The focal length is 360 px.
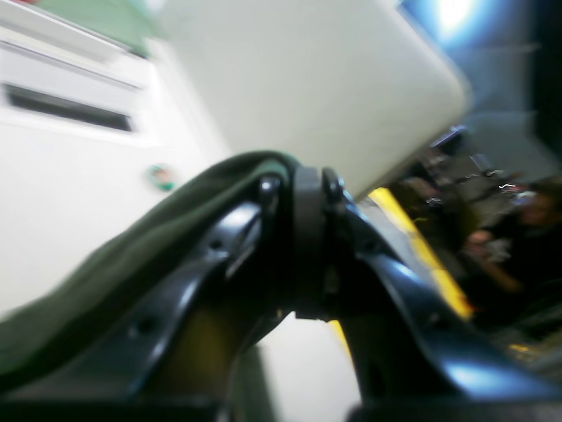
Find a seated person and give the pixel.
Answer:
[540,233]

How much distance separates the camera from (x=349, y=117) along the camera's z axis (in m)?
0.68

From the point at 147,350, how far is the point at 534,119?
4.78 meters

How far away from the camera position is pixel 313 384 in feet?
1.91

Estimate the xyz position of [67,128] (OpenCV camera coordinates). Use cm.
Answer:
(-32.7, -12.7, 55.9)

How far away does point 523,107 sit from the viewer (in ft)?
12.52

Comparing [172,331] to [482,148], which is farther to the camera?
[482,148]

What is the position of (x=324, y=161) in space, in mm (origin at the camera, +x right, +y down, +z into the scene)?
(89, -101, 715)

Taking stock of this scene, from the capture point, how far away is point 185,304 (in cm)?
6.7

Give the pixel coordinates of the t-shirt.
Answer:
(70,285)

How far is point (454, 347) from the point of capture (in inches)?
2.25

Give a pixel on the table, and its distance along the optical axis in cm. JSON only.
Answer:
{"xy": [5, 219], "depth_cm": 40.6}

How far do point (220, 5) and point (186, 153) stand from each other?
39.0 centimetres

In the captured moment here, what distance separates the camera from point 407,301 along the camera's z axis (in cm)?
6.6

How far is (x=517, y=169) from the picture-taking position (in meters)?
3.85

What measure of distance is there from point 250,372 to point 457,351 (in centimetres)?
50.7

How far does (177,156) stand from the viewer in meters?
0.71

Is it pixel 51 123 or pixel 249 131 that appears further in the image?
pixel 249 131

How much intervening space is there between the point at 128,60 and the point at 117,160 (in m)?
0.33
